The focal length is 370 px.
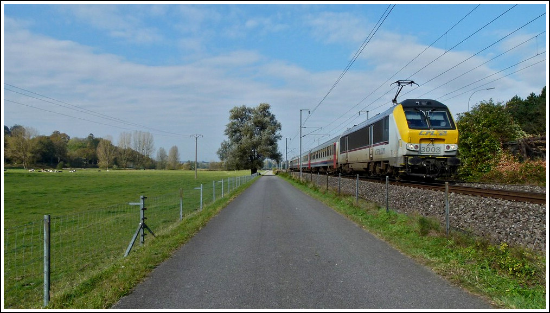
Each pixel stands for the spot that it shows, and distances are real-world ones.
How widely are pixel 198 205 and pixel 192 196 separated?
26.4 ft

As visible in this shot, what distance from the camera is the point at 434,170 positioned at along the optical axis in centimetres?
1459

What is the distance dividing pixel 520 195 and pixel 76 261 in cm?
1099

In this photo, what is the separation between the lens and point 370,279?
5.32 meters

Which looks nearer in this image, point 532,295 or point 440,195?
point 532,295

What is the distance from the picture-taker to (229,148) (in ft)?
229

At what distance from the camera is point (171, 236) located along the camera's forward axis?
9.02 meters

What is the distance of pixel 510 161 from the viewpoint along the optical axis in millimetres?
19828

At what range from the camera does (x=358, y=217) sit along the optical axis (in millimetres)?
11734

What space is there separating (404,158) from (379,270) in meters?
9.54

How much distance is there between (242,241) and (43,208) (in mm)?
20770

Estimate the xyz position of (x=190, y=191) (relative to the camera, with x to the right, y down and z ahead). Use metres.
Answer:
(-7.45, 3.11, 32.56)

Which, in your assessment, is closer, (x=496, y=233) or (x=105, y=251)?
(x=496, y=233)

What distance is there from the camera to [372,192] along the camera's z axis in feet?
47.6

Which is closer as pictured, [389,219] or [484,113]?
[389,219]

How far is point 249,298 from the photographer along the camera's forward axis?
4.55 metres

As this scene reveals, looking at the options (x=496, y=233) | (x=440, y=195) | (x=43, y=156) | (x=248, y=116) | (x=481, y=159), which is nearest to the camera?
(x=496, y=233)

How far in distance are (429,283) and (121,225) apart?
12.7 m

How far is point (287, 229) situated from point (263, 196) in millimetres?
11885

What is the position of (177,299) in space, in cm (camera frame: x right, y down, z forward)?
(-120, 175, 453)

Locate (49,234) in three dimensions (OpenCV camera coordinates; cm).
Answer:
(-300, 104, 491)

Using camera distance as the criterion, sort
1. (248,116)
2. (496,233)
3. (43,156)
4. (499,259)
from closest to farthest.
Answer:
(499,259), (496,233), (43,156), (248,116)

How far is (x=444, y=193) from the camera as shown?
948 centimetres
